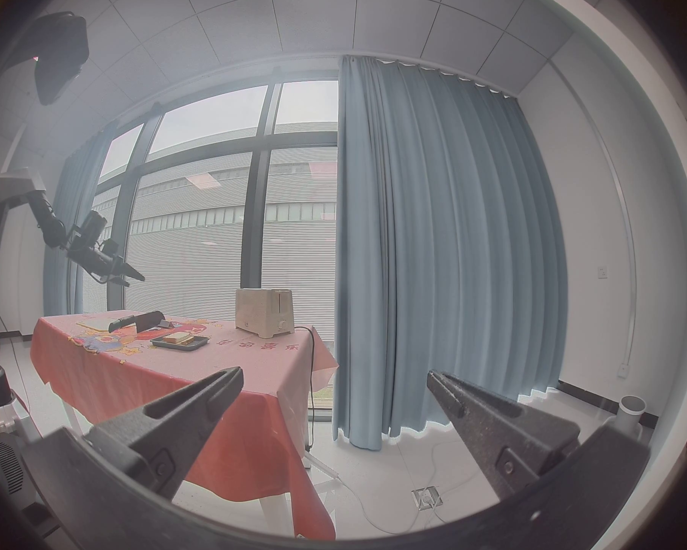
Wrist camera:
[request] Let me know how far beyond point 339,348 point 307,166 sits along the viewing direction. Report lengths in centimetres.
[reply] 20.0cm
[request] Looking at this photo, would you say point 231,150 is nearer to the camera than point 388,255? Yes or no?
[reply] no
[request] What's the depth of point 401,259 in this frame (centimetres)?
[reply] 102.9cm
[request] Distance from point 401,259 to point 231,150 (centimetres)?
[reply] 144.0cm
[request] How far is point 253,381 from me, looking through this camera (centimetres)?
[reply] 31.6cm
